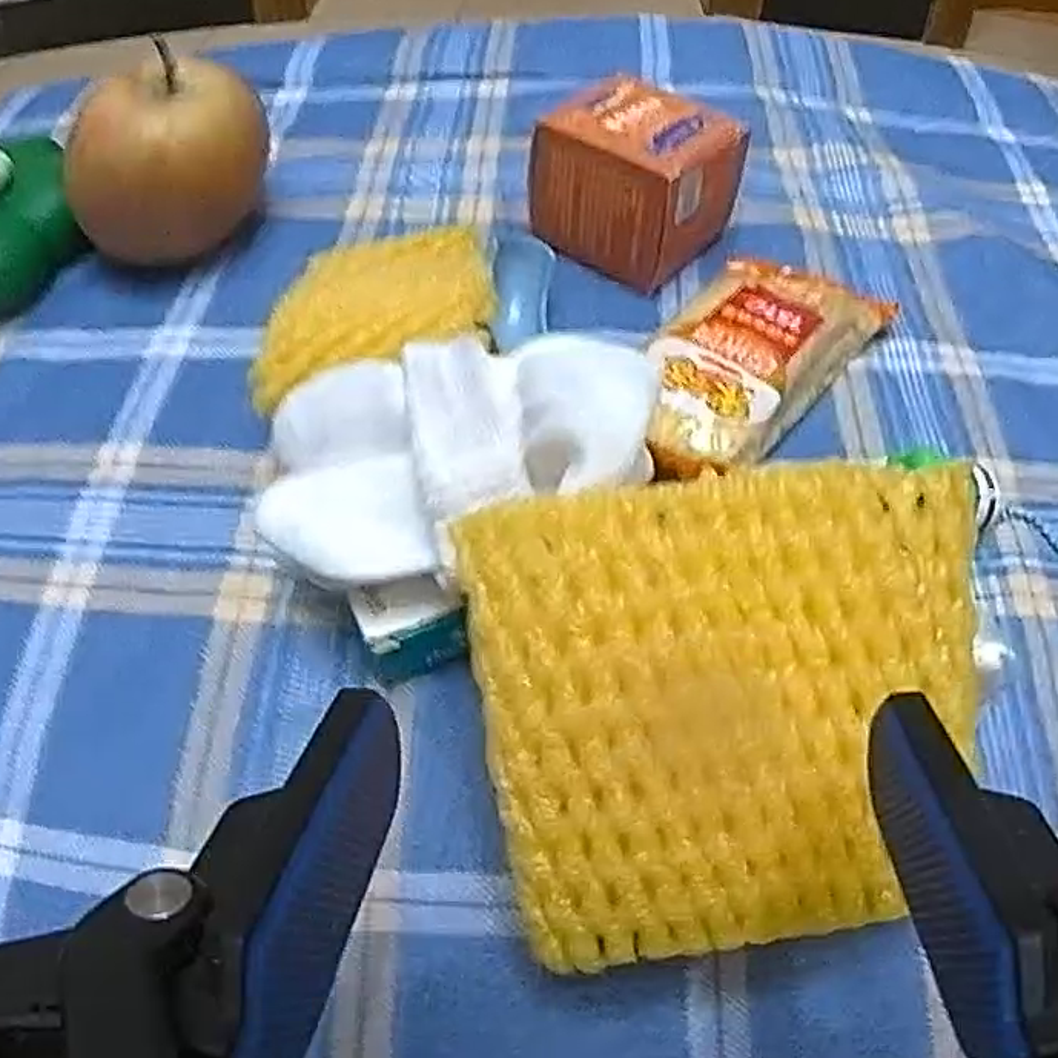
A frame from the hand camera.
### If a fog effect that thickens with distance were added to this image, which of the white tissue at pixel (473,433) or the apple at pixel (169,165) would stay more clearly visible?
the white tissue

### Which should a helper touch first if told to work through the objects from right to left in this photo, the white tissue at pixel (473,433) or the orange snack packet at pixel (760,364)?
the orange snack packet

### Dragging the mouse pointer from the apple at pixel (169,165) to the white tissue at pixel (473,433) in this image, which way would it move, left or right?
right

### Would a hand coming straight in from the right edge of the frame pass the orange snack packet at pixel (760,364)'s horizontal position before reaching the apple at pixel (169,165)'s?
yes

